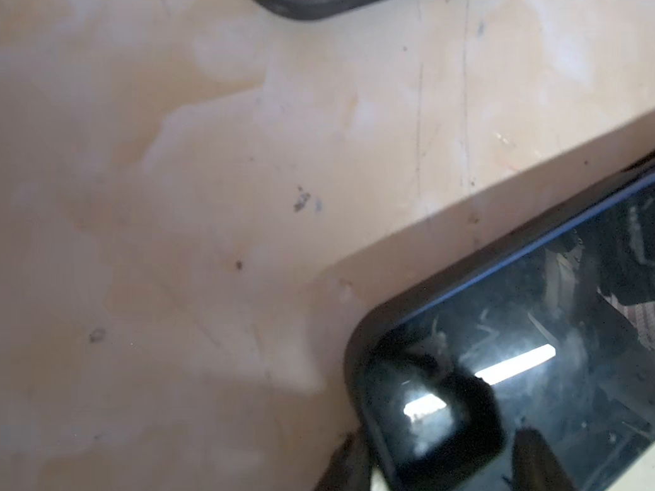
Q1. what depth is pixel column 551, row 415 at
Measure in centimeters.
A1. 10.1 cm.

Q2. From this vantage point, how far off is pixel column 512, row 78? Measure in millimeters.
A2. 98 mm.

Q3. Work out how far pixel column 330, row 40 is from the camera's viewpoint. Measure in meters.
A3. 0.090 m.

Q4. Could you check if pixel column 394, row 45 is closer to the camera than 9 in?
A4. Yes.

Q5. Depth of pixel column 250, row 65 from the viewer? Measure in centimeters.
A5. 8.8 cm.

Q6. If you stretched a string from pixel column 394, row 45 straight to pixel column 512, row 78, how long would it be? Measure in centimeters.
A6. 3.2 cm.

